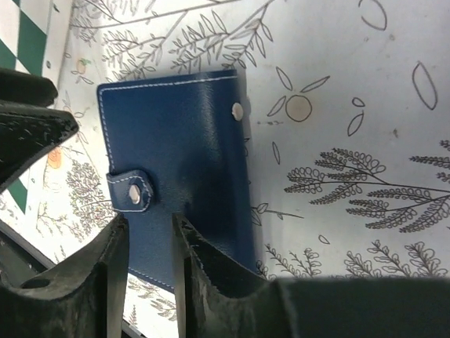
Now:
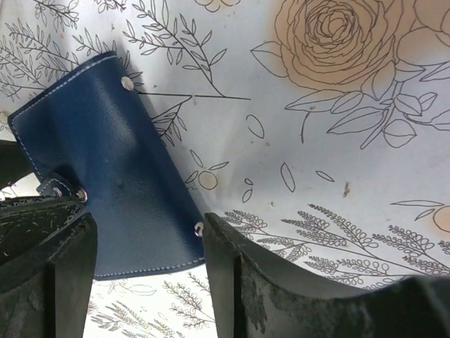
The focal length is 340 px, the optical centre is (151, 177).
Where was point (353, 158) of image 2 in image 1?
out of view
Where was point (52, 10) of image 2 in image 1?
out of view
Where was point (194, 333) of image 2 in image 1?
hidden
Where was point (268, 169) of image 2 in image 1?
[391, 78]
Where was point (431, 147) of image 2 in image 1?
out of view
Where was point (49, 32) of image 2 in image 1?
out of view
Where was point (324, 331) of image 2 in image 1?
on the gripper
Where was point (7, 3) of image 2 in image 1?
out of view
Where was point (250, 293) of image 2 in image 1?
on the gripper
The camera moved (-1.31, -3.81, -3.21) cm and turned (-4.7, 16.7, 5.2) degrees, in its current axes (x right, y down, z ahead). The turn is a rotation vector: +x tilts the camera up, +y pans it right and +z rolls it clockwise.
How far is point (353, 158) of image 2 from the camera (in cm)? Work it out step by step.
Same point in image 1: out of view, so can't triangulate
Depth by eye ≈ 12.3 cm
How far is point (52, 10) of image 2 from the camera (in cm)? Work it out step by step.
Same point in image 1: out of view, so can't triangulate
Depth by eye ≈ 15.9 cm
